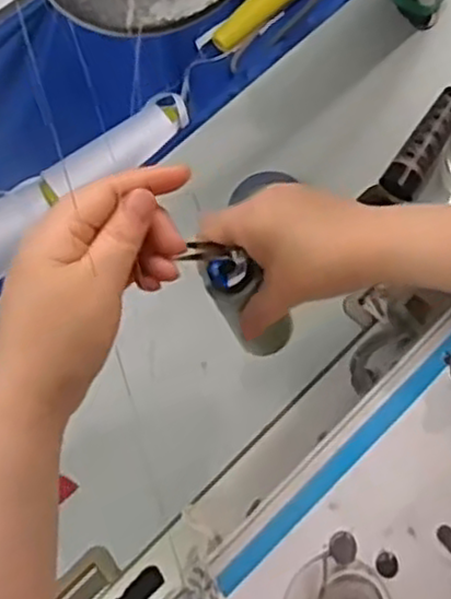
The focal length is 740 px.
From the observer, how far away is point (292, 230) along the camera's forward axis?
16.75 inches

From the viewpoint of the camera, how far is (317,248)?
1.370 feet

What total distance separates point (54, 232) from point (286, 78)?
38.6 cm

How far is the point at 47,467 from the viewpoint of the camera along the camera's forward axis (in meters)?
0.35

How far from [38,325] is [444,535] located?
8.89 inches

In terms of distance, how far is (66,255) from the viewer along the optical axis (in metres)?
0.34

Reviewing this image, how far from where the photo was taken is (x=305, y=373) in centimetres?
63.4

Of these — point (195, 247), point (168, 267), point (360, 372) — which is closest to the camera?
point (168, 267)

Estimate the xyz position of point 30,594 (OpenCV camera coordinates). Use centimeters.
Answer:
(-7.9, 11.7, 35.1)

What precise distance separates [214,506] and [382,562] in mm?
239

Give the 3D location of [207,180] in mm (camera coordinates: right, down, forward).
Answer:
(-16, -107, 657)

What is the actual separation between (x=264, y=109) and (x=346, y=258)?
0.944 feet

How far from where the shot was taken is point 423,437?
15.97 inches

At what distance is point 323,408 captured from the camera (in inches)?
24.46

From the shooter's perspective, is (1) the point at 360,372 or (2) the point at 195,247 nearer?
(2) the point at 195,247

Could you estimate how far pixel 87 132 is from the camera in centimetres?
90.0

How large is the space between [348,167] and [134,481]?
0.32m

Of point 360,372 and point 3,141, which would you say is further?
point 3,141

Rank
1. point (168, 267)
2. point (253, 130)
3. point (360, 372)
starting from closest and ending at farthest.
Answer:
1. point (168, 267)
2. point (360, 372)
3. point (253, 130)

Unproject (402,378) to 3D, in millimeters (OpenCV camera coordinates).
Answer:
(100, 42, 426)

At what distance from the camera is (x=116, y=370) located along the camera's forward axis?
2.150ft

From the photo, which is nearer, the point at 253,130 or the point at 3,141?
the point at 253,130

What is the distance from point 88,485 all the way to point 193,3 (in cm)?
41.5
